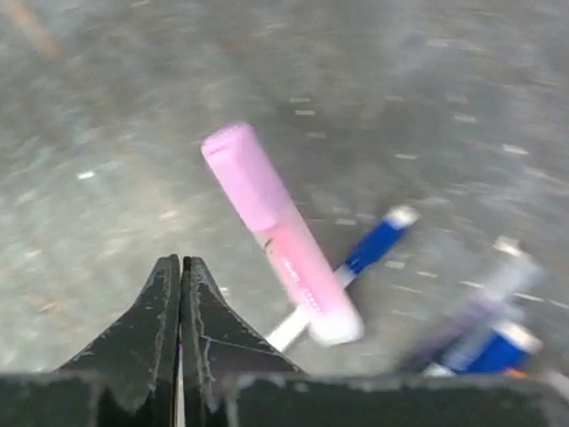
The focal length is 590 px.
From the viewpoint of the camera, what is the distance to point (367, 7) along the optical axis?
314 mm

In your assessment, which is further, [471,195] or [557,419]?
[471,195]

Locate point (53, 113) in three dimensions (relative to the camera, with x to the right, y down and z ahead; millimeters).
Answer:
(-141, -61, 344)

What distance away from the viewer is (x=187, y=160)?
326 millimetres

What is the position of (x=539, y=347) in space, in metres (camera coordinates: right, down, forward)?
(0.113, 0.060, 0.288)

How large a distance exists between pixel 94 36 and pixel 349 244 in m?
0.195

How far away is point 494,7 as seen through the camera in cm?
30.3

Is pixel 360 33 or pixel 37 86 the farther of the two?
pixel 37 86

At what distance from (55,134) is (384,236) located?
201mm

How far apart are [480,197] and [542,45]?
0.252ft

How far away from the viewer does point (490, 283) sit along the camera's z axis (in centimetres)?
29.2

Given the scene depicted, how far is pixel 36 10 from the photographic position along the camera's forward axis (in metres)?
0.353

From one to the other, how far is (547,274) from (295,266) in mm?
117

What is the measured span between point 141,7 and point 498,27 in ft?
0.633

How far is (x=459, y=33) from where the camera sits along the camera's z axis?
0.305 metres

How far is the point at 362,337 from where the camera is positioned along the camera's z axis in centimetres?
30.1

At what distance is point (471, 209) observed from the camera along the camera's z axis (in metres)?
0.297

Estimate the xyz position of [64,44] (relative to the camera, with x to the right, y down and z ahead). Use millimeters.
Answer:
(-136, -105, 347)

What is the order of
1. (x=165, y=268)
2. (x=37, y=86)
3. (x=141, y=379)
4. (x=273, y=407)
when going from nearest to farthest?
(x=273, y=407), (x=141, y=379), (x=165, y=268), (x=37, y=86)

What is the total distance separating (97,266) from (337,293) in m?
0.140

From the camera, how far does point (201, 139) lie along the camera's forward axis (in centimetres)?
32.5

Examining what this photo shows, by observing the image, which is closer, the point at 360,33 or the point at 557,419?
the point at 557,419

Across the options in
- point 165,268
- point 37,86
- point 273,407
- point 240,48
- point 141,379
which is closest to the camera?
point 273,407
